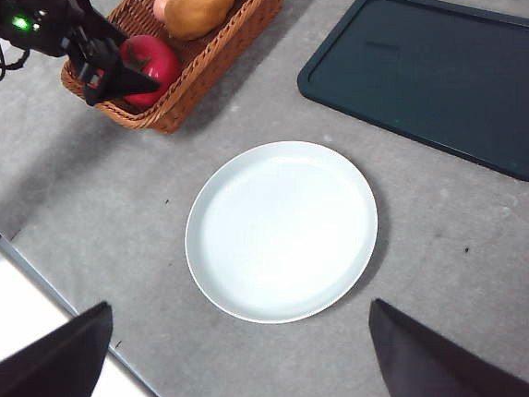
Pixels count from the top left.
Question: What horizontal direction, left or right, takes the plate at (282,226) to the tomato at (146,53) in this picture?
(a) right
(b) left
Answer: b

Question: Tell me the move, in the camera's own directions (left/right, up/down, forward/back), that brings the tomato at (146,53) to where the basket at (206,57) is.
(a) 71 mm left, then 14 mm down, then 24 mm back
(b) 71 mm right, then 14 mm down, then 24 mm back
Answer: b

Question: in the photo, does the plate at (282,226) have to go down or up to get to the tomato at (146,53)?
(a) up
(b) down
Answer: a

